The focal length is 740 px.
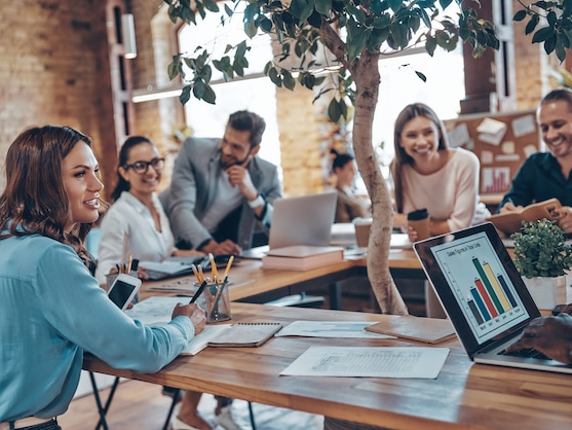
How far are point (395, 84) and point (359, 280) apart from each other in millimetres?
5030

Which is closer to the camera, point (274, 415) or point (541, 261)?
point (541, 261)

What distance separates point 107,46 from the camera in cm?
1018

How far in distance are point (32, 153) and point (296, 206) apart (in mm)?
1770

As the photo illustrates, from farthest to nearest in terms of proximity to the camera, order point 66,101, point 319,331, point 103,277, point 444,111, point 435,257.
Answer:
point 66,101, point 444,111, point 103,277, point 319,331, point 435,257

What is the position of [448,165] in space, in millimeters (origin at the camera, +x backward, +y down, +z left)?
(-3799, -256, -835)

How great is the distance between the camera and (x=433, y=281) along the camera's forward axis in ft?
5.00

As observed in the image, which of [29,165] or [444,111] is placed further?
[444,111]

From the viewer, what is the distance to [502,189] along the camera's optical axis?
619 centimetres

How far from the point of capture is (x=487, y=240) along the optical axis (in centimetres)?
173

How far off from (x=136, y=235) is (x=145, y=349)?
1851 mm

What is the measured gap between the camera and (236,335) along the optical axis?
1892 millimetres

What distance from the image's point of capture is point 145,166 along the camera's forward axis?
3535 millimetres

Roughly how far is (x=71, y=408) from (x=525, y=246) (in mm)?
3006

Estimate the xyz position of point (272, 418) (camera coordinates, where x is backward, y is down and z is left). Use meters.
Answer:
(-3.76, 1.04, 0.07)

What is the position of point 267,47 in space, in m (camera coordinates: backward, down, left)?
(-9.09, -2.06, 0.23)

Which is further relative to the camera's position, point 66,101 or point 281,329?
point 66,101

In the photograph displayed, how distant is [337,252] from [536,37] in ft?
5.03

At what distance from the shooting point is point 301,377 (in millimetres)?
1524

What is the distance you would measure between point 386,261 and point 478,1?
80 cm

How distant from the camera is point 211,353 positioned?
1.80 metres

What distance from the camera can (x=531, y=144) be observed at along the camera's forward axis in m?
5.95

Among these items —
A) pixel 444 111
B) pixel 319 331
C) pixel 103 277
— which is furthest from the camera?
pixel 444 111
